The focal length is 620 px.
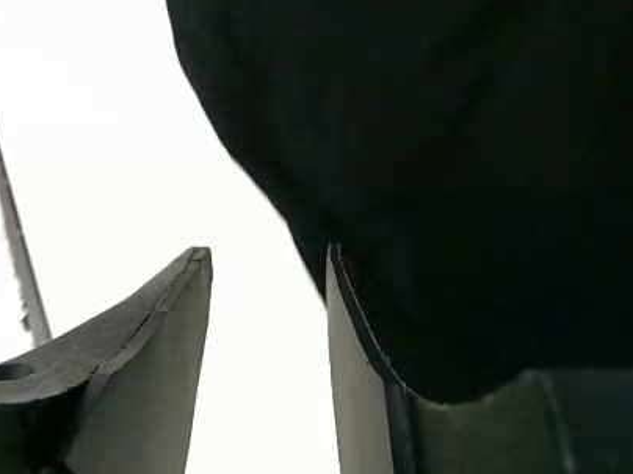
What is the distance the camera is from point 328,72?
0.201m

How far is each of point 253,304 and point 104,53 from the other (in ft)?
0.638

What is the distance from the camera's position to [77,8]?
386 millimetres

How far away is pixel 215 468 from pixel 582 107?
236 millimetres

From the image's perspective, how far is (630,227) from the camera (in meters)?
0.149

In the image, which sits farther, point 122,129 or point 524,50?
point 122,129

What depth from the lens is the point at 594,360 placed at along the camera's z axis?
6.29 inches

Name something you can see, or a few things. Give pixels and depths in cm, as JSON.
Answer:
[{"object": "t-shirt", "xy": [497, 77], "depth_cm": 16.6}]

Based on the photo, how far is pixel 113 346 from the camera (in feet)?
0.283

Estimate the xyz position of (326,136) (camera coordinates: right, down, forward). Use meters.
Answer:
(0.003, -0.034, 0.204)

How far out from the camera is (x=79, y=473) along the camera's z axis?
0.202 ft

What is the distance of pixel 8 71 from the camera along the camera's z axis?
469 mm

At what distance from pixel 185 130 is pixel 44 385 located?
254 mm

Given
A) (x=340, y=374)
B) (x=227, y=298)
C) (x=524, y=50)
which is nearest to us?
(x=340, y=374)

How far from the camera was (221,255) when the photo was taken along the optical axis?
0.292m

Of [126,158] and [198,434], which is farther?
[126,158]

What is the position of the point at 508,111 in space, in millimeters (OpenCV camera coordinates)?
(51, -34, 164)

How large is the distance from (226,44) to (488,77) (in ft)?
0.349
